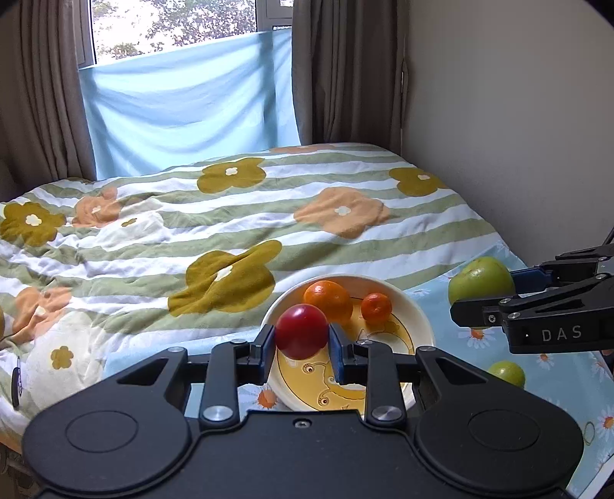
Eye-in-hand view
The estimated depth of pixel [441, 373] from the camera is 78mm.
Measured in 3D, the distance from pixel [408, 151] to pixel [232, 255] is 1111mm.
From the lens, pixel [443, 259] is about 678mm away.
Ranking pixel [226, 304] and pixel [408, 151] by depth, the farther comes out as pixel [408, 151].
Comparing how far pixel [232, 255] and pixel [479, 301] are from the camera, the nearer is pixel [479, 301].
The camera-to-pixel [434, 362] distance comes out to 87mm.
